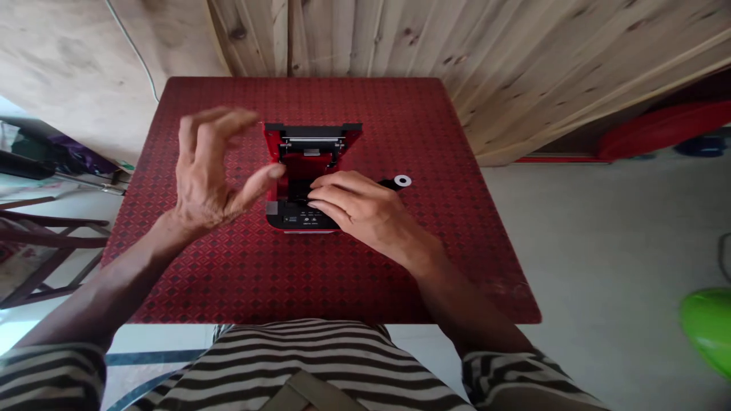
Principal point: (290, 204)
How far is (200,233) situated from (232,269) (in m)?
0.162

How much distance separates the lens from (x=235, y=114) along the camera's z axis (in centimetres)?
14.1

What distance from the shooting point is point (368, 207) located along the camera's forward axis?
164 millimetres

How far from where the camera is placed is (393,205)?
0.557ft

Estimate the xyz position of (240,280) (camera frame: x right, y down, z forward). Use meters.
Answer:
(-0.083, 0.168, 0.304)

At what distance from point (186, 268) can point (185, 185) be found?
0.244 m

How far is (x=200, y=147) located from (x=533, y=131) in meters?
1.468

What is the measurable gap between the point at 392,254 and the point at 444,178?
0.320 meters

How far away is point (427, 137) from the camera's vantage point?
1.351 feet

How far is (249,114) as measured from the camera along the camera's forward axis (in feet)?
0.477

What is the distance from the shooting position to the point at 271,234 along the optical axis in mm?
330

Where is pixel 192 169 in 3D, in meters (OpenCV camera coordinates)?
(-0.078, -0.036, 0.145)

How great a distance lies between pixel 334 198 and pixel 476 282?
1.176ft

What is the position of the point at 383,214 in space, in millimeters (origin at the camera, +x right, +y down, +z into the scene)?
(84, 13, 166)

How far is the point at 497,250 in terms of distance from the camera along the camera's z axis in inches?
13.13

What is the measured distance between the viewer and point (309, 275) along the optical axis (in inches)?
12.13

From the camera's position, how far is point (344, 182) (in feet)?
0.615

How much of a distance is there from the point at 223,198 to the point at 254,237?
0.614ft
